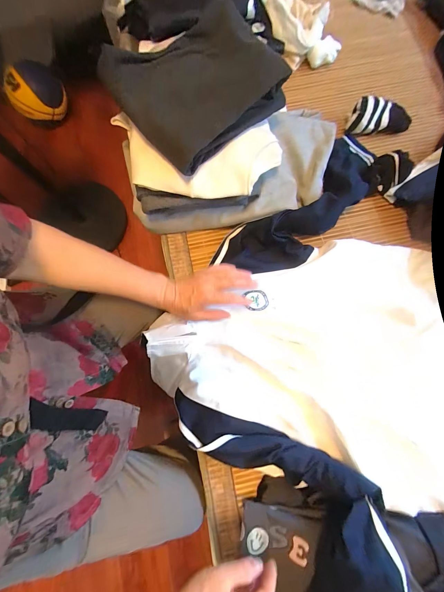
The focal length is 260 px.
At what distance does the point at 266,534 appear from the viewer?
1.359ft

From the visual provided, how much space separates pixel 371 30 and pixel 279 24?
0.951 feet

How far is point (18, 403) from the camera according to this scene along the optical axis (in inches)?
10.14

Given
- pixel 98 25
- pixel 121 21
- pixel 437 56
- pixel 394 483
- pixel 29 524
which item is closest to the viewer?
pixel 29 524

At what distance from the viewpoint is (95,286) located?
0.38 metres

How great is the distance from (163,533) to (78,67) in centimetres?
140.3

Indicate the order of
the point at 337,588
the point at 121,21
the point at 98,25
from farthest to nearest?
the point at 98,25, the point at 121,21, the point at 337,588

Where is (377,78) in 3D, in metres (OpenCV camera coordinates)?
(0.378, -0.530, 0.632)

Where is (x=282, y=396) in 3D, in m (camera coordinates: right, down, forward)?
(0.109, 0.180, 0.466)

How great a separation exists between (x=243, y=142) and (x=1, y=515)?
21.27 inches

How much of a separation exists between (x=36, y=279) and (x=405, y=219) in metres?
0.71

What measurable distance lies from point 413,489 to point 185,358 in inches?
16.87

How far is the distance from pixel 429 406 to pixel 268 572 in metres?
0.36

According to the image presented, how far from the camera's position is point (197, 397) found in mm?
465

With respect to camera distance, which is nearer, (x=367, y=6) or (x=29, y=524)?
(x=29, y=524)

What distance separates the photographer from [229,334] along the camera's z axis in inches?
19.89

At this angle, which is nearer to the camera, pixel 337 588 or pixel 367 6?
pixel 337 588

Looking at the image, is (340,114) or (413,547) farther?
(340,114)

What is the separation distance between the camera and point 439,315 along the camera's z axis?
47.7 centimetres

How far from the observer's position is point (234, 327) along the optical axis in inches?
19.94

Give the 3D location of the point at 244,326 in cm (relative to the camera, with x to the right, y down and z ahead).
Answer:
(4.4, 5.9, 50.6)

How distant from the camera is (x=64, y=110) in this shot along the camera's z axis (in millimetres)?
1056

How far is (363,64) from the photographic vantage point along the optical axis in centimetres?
63.4
